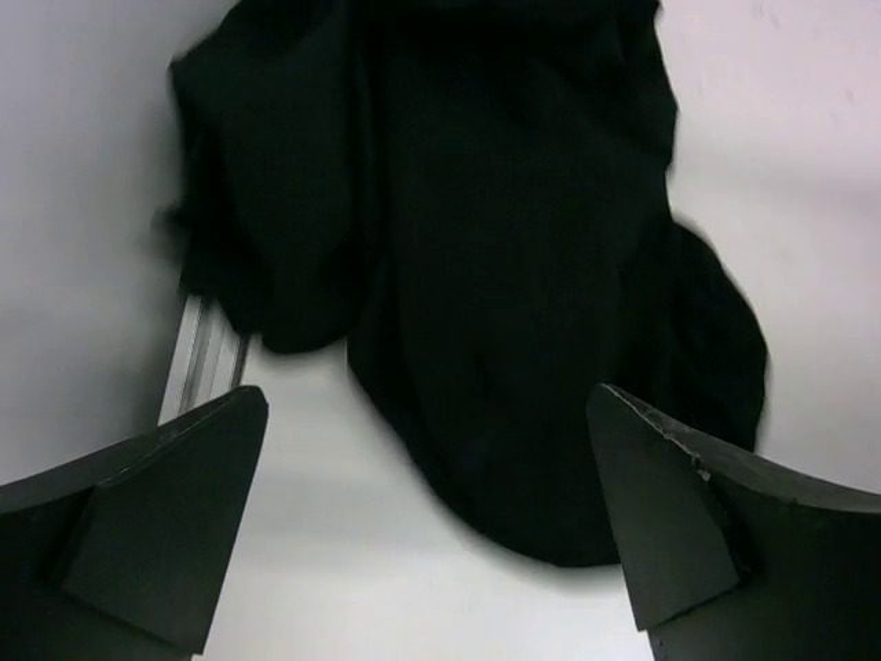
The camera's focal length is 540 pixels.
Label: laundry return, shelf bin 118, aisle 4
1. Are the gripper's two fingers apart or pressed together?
Spread apart
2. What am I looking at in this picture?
A crumpled piece of black cloth lies on a pale surface, with two dark gripper fingers reaching in from the lower corners.
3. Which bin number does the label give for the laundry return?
Bin 118
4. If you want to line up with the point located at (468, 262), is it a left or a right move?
right
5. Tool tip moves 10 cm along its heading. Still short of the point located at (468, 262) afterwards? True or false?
false
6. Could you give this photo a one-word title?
Fabric
